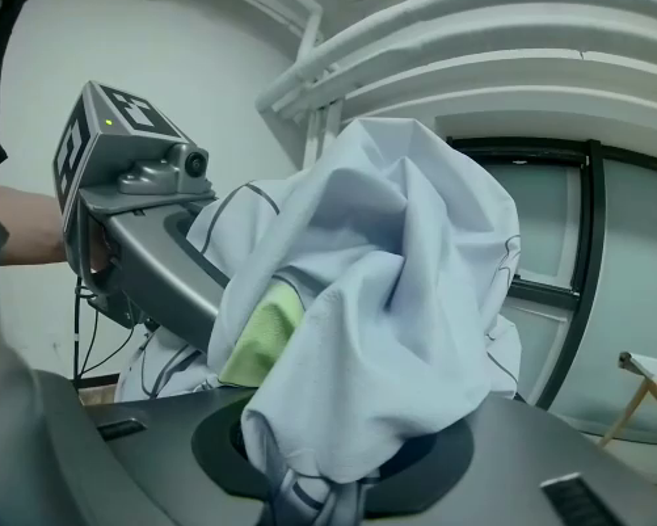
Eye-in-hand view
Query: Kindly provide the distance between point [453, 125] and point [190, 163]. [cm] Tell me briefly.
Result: roughly 129 cm
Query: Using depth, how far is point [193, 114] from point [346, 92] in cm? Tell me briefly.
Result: Estimated: 95 cm.
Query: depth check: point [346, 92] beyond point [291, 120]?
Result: no
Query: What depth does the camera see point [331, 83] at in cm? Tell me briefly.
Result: 92 cm, roughly.
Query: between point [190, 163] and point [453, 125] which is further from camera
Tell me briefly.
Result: Point [453, 125], it's more distant.
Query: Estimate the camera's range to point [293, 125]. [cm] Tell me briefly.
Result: Roughly 142 cm.
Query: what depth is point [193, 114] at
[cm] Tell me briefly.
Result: 93 cm, roughly.
